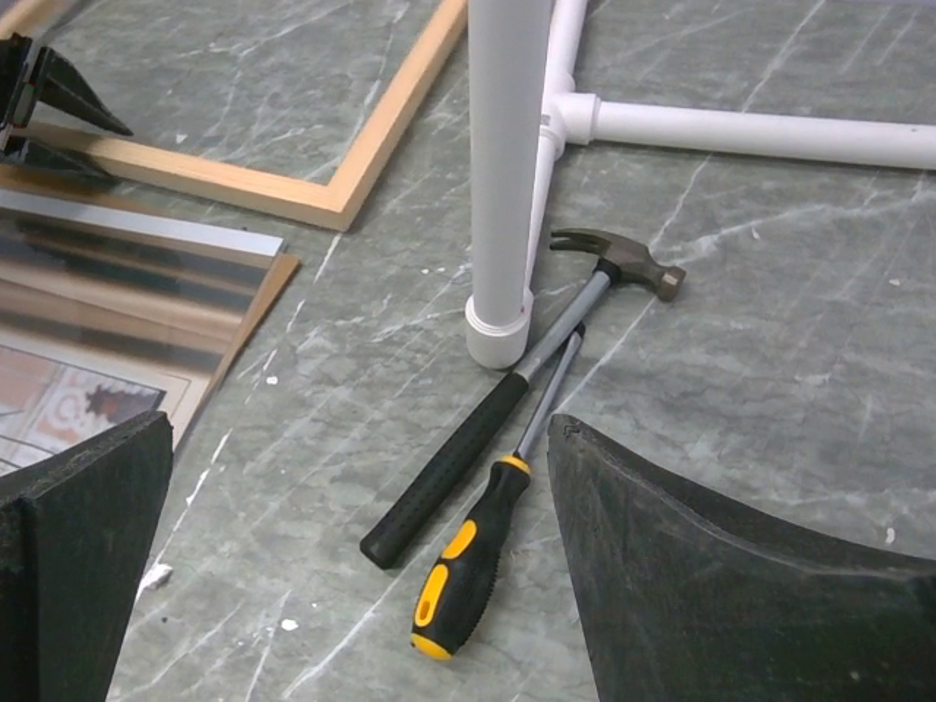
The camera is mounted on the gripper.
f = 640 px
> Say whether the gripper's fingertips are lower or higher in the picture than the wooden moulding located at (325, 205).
lower
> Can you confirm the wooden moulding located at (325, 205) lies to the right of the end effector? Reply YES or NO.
NO
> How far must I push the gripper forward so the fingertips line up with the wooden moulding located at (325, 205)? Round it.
27 centimeters
